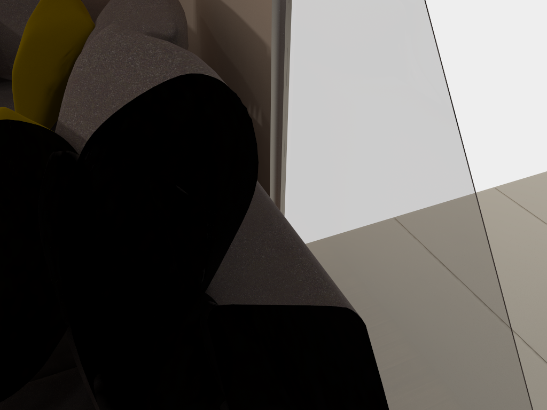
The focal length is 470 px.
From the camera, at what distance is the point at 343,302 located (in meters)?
0.88

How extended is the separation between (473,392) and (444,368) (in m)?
0.09

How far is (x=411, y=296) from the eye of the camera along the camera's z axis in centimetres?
114

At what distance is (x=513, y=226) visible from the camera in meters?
2.25

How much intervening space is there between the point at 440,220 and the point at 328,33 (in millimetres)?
555

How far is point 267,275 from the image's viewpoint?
3.04ft

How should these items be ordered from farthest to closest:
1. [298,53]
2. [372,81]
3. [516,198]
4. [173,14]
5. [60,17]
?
[516,198]
[60,17]
[298,53]
[173,14]
[372,81]

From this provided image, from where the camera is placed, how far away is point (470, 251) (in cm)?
92

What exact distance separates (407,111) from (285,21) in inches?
22.6

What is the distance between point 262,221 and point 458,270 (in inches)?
16.6

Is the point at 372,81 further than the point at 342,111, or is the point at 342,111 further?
the point at 342,111

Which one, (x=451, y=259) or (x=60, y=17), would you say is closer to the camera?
(x=451, y=259)

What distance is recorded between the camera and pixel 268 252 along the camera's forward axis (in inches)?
38.5

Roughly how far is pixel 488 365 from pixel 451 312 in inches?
4.9

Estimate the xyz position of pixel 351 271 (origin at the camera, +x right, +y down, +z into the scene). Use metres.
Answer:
(0.23, 0.20, 1.40)

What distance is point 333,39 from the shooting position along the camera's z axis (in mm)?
1184

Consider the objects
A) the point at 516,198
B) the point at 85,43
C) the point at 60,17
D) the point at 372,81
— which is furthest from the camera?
the point at 516,198

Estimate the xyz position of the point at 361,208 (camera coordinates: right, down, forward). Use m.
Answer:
(0.23, 0.01, 1.26)

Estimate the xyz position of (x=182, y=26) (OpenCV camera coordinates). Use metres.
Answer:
(-0.25, -0.49, 1.29)

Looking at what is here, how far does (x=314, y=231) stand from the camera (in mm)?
1574

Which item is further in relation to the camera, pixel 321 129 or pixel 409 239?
pixel 321 129

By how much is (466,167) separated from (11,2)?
1974 millimetres

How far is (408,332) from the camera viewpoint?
119 centimetres
